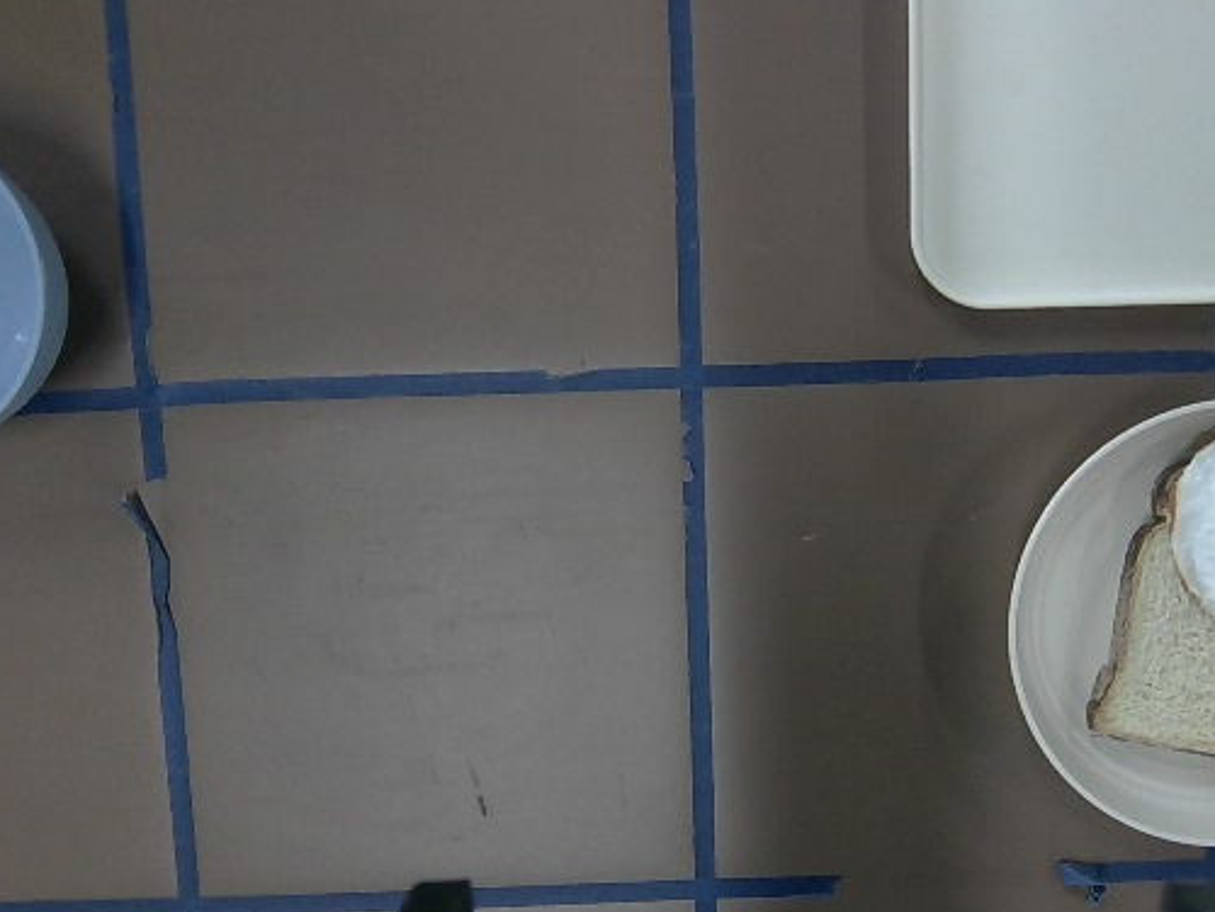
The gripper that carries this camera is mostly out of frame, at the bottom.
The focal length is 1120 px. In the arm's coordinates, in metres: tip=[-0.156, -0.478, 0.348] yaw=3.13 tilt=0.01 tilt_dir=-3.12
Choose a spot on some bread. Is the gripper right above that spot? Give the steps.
Bread: pixel (1191, 684)
Where the gripper would land: (739, 548)
Error right in the image: about 0.203 m
Error up in the image: about -0.062 m
Image right, in the arm's axes = (cos(yaw), sin(yaw)) = (cos(3.13), sin(3.13)) = (-1.000, 0.012)
Image up, in the arm's axes = (-sin(yaw), cos(yaw)) = (-0.012, -1.000)
Move = error right * image right + error up * image up = 0.203 * (-1.000, 0.012) + (-0.062) * (-0.012, -1.000) = (-0.202, 0.064) m
Goal = tip + move = (-0.156, -0.478) + (-0.202, 0.064) = (-0.358, -0.414) m
Length of the move = sqrt((-0.202)^2 + 0.064^2) = 0.212 m
Lined up (within 0.02 m)? 0.212 >= 0.02, so no
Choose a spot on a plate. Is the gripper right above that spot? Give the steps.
Plate: pixel (1170, 794)
Where the gripper would land: (739, 548)
Error right in the image: about 0.197 m
Error up in the image: about -0.116 m
Image right, in the arm's axes = (cos(yaw), sin(yaw)) = (cos(3.13), sin(3.13)) = (-1.000, 0.012)
Image up, in the arm's axes = (-sin(yaw), cos(yaw)) = (-0.012, -1.000)
Move = error right * image right + error up * image up = 0.197 * (-1.000, 0.012) + (-0.116) * (-0.012, -1.000) = (-0.196, 0.118) m
Goal = tip + move = (-0.156, -0.478) + (-0.196, 0.118) = (-0.352, -0.360) m
Length of the move = sqrt((-0.196)^2 + 0.118^2) = 0.229 m
Lined up (within 0.02 m)? 0.229 >= 0.02, so no
